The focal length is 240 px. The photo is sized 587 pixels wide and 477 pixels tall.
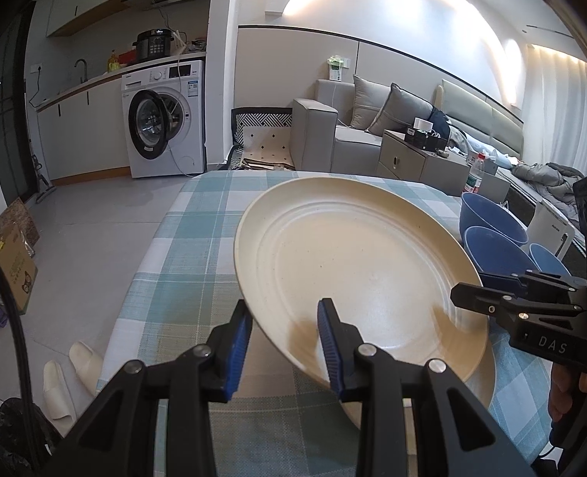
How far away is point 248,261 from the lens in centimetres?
14.3

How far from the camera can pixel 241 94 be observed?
5.721 feet

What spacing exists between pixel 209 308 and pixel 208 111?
5.025ft

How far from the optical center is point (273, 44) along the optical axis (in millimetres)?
1484

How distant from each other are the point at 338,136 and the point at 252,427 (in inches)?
59.72

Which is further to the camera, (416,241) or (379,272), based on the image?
(416,241)

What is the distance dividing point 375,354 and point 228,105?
1891 millimetres

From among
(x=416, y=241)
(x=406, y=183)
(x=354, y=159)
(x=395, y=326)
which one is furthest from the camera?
(x=354, y=159)

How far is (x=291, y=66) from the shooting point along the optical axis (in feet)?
5.34

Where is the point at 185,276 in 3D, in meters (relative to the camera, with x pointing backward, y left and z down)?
(-0.262, 0.130, 0.046)

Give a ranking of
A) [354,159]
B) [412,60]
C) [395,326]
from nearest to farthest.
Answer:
1. [395,326]
2. [354,159]
3. [412,60]

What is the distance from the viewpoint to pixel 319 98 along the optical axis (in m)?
1.72

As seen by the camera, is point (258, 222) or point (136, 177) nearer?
point (258, 222)

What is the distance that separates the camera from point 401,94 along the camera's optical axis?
1.31 m

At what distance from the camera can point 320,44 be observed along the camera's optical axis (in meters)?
1.51

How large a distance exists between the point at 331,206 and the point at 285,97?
199.2 centimetres

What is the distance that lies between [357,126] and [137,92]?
1.64 m

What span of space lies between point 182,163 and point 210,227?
4.686 feet

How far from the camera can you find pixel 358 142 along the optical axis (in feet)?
4.44

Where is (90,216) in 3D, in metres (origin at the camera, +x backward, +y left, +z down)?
(-1.097, 1.304, -0.150)

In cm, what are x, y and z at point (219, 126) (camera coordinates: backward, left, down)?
(-143.7, 50.0, -76.8)

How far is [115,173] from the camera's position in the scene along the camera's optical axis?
5.005 feet

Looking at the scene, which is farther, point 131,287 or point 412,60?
point 412,60
